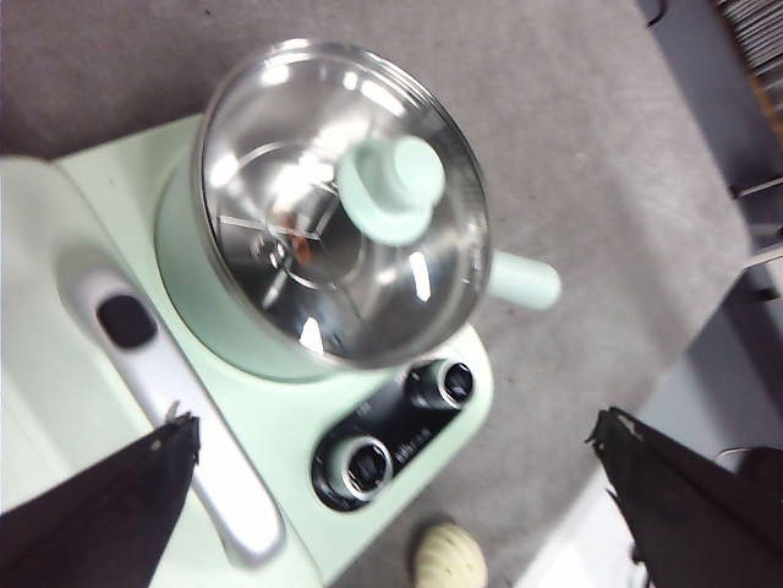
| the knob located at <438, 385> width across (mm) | 43 |
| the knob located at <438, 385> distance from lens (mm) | 353 |
